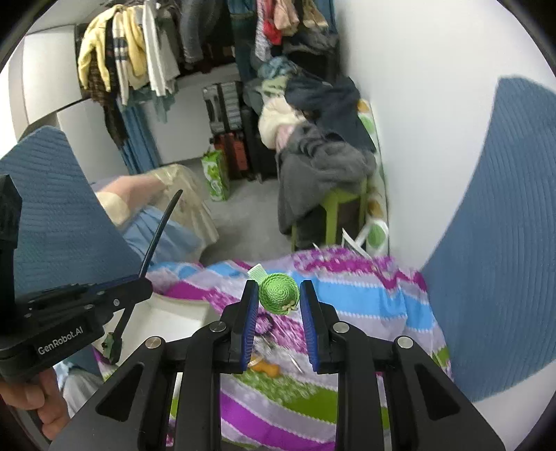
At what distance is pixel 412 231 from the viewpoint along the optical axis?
597 millimetres

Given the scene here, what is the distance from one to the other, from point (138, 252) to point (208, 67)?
1853 mm

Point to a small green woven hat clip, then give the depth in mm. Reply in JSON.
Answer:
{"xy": [278, 293], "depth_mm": 121}

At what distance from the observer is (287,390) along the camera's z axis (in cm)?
29.3

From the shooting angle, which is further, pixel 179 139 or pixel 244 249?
pixel 179 139

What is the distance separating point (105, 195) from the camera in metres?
0.452

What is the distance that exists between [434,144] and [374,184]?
1.309 feet

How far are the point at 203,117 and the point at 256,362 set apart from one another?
7.329 ft

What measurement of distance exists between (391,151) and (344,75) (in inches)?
31.77

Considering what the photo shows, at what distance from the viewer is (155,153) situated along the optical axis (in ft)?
6.999

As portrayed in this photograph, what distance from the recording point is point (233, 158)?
1.618 m

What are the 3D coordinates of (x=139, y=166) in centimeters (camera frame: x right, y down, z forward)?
(-165.2, -79.1, 212.2)

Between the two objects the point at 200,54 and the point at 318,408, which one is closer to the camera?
the point at 318,408

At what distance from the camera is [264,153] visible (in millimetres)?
1490

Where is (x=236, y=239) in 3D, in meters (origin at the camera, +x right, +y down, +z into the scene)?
(-0.230, 0.047, 1.229)

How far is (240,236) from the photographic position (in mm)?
1248

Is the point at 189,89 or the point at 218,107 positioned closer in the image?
the point at 218,107

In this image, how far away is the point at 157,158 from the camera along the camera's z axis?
218.4 cm
